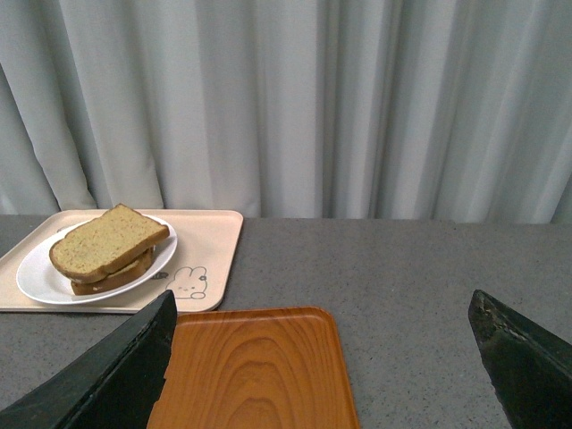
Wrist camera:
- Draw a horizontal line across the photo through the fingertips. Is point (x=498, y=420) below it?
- yes
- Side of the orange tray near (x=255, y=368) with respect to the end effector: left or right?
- left
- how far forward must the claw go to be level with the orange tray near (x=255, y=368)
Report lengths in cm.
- ~18.9 centimeters
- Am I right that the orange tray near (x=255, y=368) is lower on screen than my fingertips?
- yes
